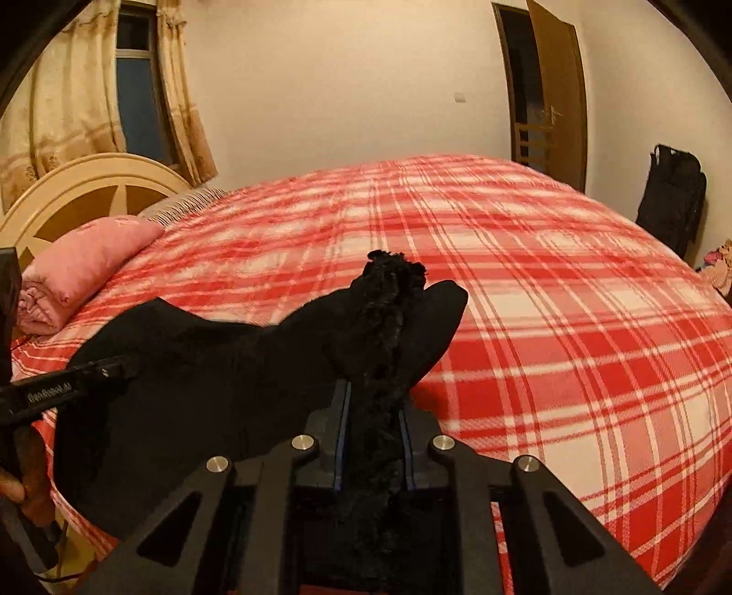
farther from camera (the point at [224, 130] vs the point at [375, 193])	the point at [224, 130]
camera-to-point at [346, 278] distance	30 cm
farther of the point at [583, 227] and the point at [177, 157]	the point at [177, 157]
